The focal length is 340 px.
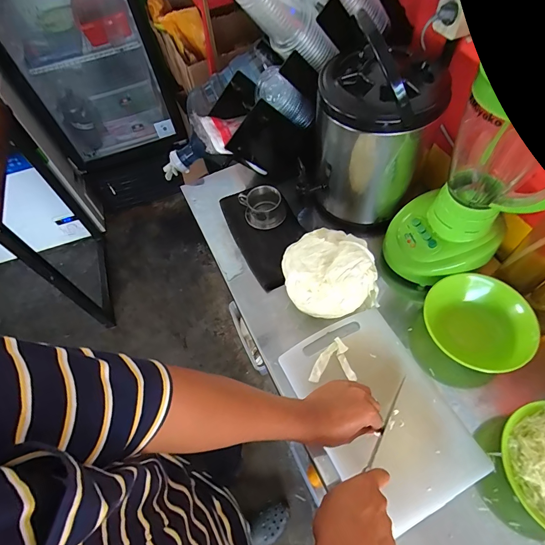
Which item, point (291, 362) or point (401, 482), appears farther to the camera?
point (291, 362)

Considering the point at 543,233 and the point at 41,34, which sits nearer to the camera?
the point at 543,233

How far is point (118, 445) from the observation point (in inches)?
11.10

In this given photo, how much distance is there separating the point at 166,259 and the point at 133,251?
0.174 metres

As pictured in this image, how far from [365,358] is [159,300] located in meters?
1.218

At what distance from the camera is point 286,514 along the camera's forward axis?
1075 millimetres

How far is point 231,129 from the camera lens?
70.7 centimetres

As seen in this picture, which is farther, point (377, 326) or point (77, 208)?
point (77, 208)

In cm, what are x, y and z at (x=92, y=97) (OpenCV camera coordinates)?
(-75.5, -73.4, 143.9)

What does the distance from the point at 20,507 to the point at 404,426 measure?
50.0 centimetres

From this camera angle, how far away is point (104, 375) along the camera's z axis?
28.0 cm

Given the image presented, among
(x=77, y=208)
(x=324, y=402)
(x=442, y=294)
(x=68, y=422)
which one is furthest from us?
(x=77, y=208)

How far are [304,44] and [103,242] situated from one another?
4.739 ft

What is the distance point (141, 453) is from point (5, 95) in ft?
4.731

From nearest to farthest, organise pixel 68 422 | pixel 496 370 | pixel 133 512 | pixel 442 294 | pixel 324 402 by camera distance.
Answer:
pixel 68 422
pixel 133 512
pixel 324 402
pixel 496 370
pixel 442 294

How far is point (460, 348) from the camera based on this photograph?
55.0 centimetres

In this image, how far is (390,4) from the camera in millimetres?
602

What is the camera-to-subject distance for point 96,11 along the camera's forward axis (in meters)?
1.540

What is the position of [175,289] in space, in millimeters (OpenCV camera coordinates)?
(-461, 82, 1619)

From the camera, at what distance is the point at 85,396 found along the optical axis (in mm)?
272

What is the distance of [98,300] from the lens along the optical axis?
161.5 centimetres

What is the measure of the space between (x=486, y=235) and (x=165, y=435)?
0.584 meters

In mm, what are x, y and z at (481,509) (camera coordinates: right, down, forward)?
(294, 332, 470)
